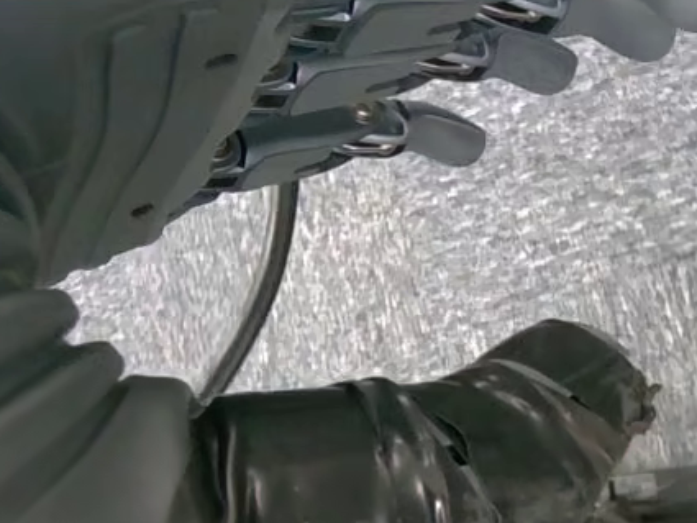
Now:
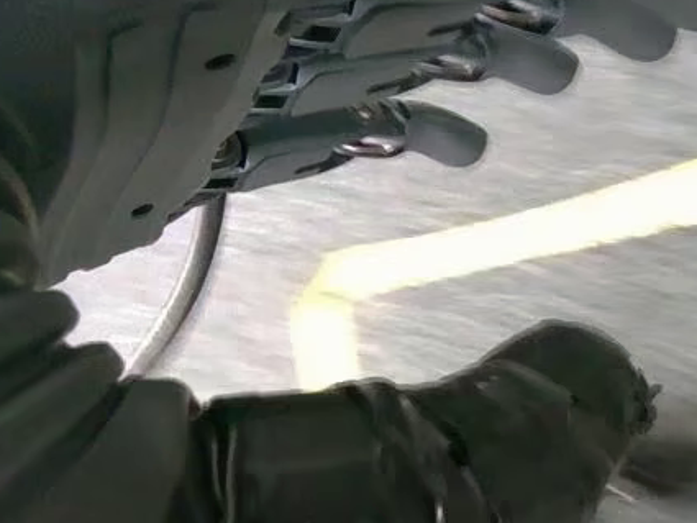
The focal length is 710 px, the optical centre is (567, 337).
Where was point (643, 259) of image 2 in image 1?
out of view
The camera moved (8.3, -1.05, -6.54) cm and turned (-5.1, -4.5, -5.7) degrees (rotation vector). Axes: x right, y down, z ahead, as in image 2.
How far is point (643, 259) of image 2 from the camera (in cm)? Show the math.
Match in image 1: out of view, so can't triangulate
Depth ≈ 43.1 cm
